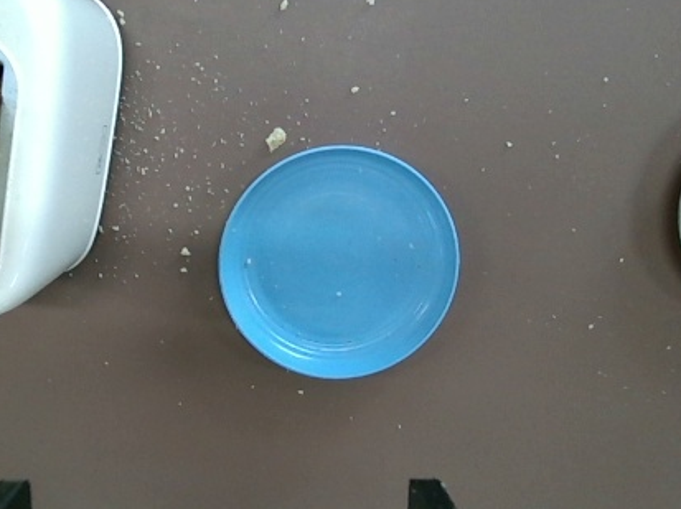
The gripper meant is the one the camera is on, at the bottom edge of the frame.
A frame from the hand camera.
What's the approach-axis offset to the blue plate near (x=340, y=246) from the fingertips (m)? Answer: 0.380 meters.
How far do I need to slide sideways to line up with the blue plate near (x=340, y=246) (m)? Answer: 0.075 meters to the right.
